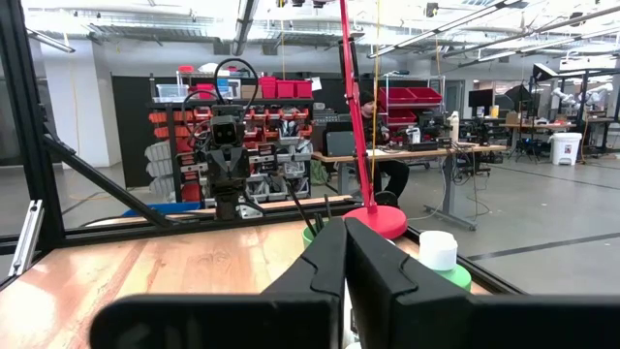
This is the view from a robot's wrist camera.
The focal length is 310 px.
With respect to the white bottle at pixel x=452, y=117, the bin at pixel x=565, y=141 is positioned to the right in the frame.
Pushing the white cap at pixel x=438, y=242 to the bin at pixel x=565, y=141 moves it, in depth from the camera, farther
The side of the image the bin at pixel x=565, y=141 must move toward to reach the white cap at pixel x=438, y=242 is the left.
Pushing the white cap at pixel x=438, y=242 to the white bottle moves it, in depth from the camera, farther
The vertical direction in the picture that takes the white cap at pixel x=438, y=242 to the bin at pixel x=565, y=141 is up.
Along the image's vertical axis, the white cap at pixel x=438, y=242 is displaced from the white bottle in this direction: down.
